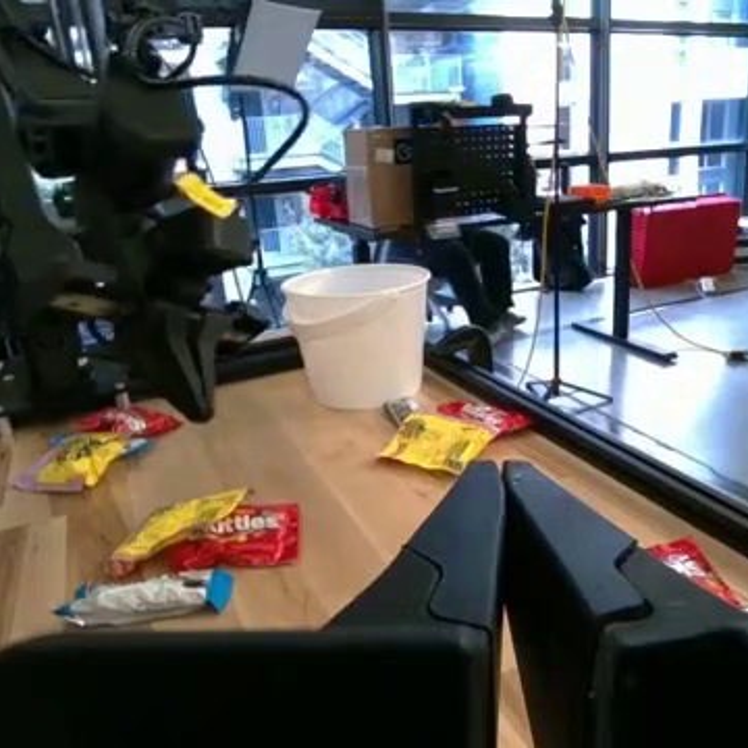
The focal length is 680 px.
Should a claim that the yellow candy packet near <437, 443> takes up less space than the white bucket near <354, 304> be corrected?
=> No.
If a camera's view just spans the yellow candy packet near <437, 443>, would the white bucket near <354, 304> at that same distance fit inside it too?
=> No.
